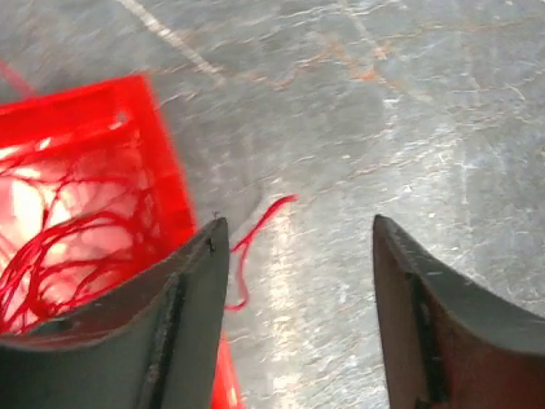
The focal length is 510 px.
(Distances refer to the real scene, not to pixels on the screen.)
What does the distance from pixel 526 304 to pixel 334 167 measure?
0.156 m

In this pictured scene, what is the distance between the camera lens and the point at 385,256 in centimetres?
12.3

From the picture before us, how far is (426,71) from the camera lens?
10.78 inches

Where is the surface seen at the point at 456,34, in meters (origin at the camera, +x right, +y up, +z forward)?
(0.105, 0.097, 0.276)

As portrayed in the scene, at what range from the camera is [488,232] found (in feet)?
0.973

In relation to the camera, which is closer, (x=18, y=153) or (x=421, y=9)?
(x=18, y=153)

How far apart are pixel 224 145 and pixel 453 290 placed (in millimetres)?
175

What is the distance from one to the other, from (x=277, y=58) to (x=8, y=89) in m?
0.123

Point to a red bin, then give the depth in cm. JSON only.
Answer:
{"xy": [80, 132], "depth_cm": 19.1}

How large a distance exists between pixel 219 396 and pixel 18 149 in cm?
12.7

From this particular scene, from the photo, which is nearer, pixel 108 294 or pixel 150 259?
pixel 108 294

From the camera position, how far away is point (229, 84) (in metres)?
0.248

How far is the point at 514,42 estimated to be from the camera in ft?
0.939

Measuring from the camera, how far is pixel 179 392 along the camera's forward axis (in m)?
0.093

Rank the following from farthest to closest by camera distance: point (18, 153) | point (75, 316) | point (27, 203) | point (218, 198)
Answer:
point (218, 198), point (27, 203), point (18, 153), point (75, 316)

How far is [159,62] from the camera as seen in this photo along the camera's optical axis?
0.781 feet

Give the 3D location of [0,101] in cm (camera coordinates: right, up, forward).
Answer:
(-11.7, 4.5, 22.4)

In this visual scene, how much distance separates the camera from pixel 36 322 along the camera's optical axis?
23.3cm
